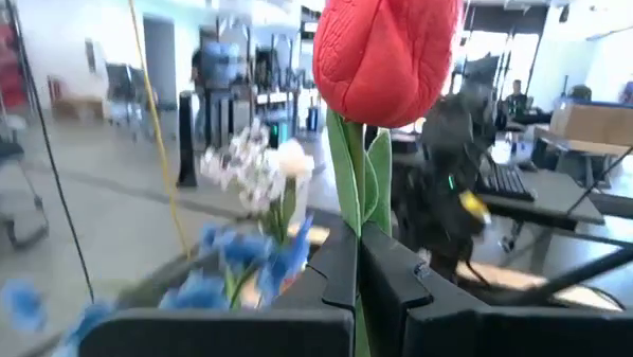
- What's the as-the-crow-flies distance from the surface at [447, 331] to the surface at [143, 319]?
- 3.6 cm.
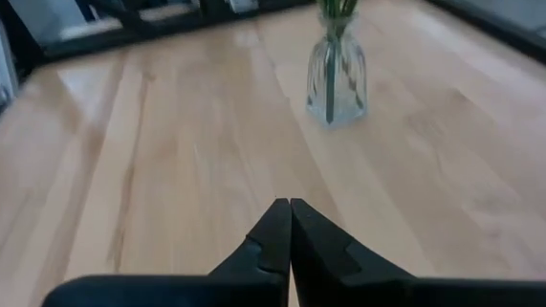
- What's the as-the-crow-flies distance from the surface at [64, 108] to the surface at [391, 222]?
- 46.5 cm.
